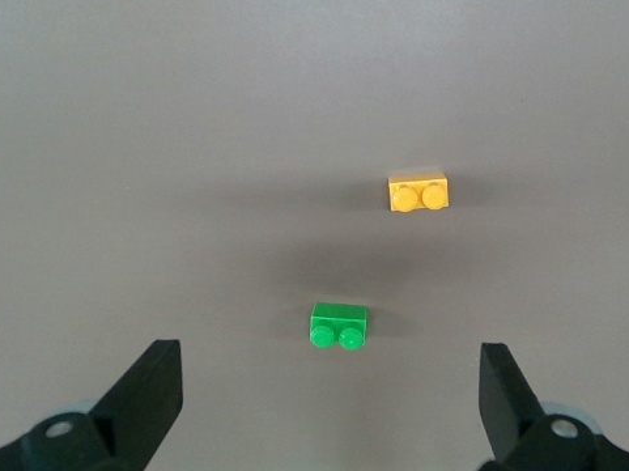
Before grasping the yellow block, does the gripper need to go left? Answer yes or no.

no

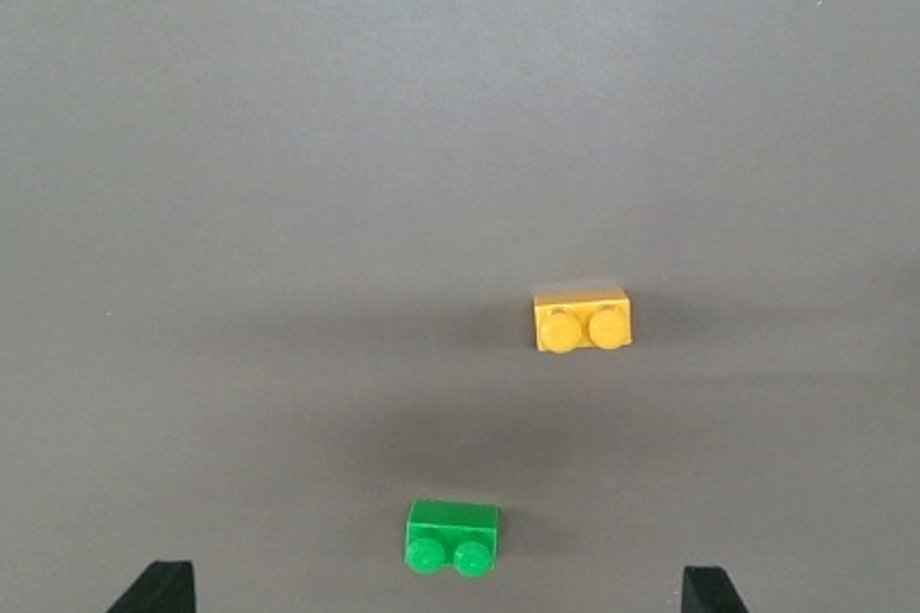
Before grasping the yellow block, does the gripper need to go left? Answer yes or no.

no

